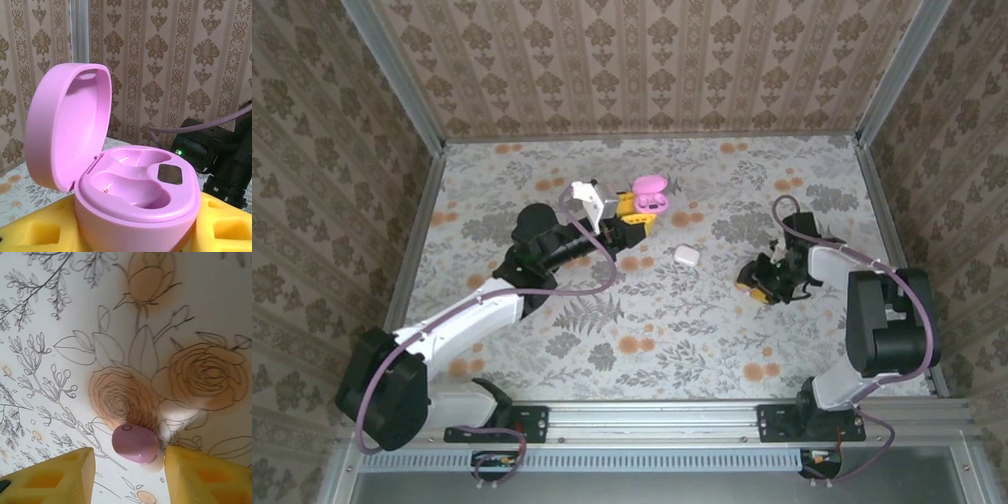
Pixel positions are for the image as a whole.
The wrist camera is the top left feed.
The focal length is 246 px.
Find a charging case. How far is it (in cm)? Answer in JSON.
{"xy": [136, 215], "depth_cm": 6.7}
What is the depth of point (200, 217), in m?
0.076
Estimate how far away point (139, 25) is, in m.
0.699
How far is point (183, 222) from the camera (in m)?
0.069
